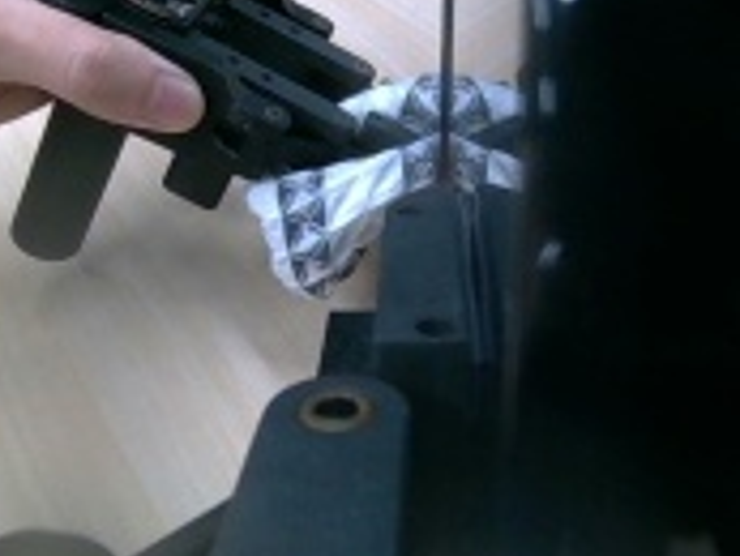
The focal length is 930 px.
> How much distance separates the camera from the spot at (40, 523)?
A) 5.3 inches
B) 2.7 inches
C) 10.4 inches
C)
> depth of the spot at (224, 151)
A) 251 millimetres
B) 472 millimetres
A)
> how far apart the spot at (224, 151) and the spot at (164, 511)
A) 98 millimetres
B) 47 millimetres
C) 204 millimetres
A)
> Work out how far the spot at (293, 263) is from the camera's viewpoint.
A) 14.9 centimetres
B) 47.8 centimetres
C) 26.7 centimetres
C)
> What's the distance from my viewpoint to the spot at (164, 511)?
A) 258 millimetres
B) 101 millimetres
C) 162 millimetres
A)
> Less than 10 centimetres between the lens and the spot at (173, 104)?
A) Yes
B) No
B)
